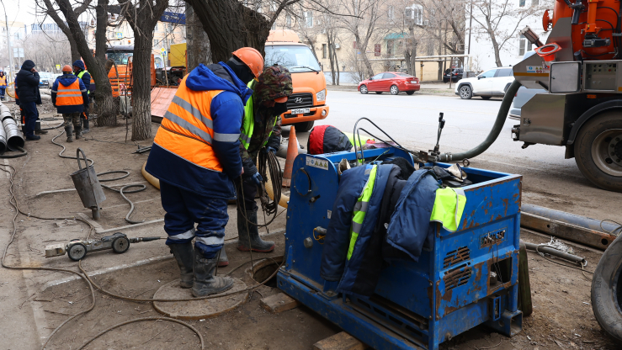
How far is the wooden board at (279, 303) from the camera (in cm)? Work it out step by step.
Edge pixels: (259, 300), (298, 303)
Physical size ≈ 27.3 cm
Size in the image = √((298 − 259)² + (303 − 300)²) = 39 px
Focal length ≈ 470 px
Distance = focal length × physical size ÷ size in the image = 470 × 27.3 ÷ 39 = 329.0 cm
